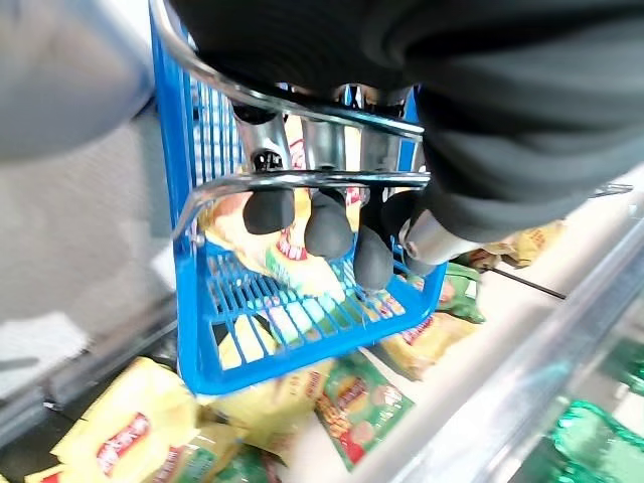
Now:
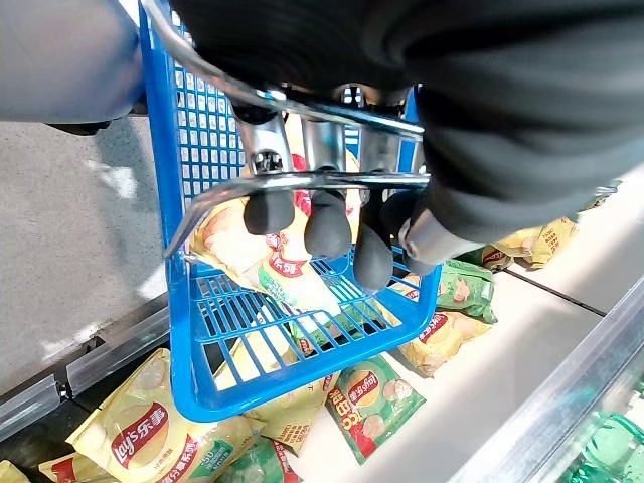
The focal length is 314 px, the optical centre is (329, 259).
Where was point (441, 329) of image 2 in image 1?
[427, 330]
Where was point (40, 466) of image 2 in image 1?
[27, 478]
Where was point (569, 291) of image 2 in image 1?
[556, 287]
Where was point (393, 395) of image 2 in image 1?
[382, 401]
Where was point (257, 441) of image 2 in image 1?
[241, 450]
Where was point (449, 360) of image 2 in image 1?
[437, 362]
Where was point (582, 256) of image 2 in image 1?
[568, 252]
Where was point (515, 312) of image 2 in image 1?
[503, 311]
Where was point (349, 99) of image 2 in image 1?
on the gripper
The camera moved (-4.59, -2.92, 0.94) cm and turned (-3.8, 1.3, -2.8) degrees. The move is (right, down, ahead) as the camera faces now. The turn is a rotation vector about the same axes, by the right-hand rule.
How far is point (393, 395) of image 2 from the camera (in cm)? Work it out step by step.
Same point in image 1: (382, 401)
Lens distortion: small
Without the rotation = (382, 401) rotated by (3.8, -1.3, 2.8) degrees = (367, 378)
Shift in x = 367 - 393 = -26 px
Pixels from centre = 367 - 329 = 38 px
Depth = (focal length * move right - pixels from centre * move ahead) / shift = (314 * (-4.59) - 38 * 0.94) / (-26) = (-1441.26 - 35.72) / (-26) = -1476.98 / (-26) = 56.8 cm
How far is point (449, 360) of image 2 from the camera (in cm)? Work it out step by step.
Same point in image 1: (437, 362)
Lens distortion: small
Without the rotation = (437, 362) rotated by (3.8, -1.3, 2.8) degrees = (423, 344)
Shift in x = 423 - 449 = -26 px
Pixels from centre = 423 - 329 = 94 px
Depth = (focal length * move right - pixels from centre * move ahead) / shift = (314 * (-4.59) - 94 * 0.94) / (-26) = (-1441.26 - 88.36) / (-26) = -1529.62 / (-26) = 58.8 cm
